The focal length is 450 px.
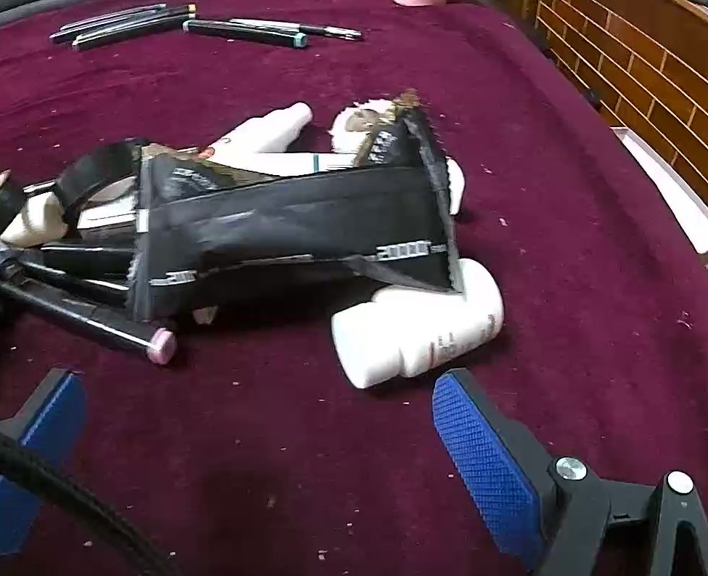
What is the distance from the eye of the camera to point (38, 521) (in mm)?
118

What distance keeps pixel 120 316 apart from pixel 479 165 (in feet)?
0.719

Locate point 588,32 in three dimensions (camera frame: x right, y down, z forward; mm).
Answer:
(601, -572, 838)

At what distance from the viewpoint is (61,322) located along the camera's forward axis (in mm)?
168

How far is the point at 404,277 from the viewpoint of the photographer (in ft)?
0.520

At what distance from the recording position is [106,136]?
0.270 meters

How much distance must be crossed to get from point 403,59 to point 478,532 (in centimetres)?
35.6

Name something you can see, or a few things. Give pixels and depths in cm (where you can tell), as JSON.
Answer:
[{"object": "wooden counter", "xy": [677, 122]}, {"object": "black pencil pouch", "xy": [286, 227], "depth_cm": 15.1}, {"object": "white bottle", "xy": [416, 333], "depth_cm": 15.7}]

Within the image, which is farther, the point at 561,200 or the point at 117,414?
the point at 561,200

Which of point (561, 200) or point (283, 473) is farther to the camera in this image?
point (561, 200)

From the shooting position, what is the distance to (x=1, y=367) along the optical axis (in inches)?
6.09

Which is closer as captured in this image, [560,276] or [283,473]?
[283,473]

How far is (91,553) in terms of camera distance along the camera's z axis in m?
0.116

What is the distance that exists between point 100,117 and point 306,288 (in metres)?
0.251

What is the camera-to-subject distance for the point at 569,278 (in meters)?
0.210

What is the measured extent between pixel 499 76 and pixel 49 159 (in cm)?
36.9

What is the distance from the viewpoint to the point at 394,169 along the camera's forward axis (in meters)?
0.153

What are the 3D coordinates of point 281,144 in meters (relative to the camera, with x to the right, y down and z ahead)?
(-0.040, -0.082, 0.244)
